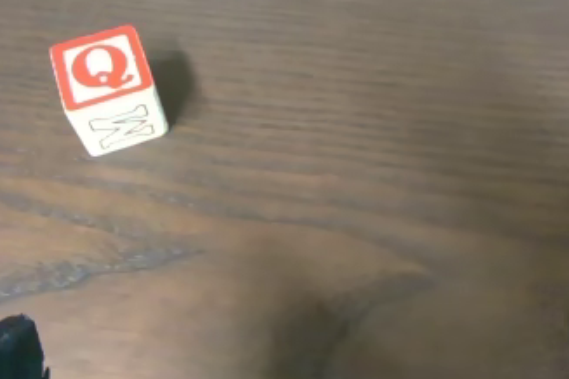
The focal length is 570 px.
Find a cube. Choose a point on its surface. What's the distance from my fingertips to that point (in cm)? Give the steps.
Where the fingertips would meet: at (306, 359), depth ~ 9.5 cm
Cube: at (101, 70), depth ~ 18.9 cm
Forward = object depth - fingertip depth = 18.9 - 9.5 = 9.4 cm
Right of the fingertips ~ -6.9 cm
Down from the fingertips ~ -6.2 cm
Distance = sqrt(forward**2 + right**2 + down**2) = sqrt(9.4**2 + (-6.9)**2 + (-6.2)**2) = 13.2 cm
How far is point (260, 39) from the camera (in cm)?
23.7
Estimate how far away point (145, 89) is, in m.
0.187
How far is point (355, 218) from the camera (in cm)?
20.0
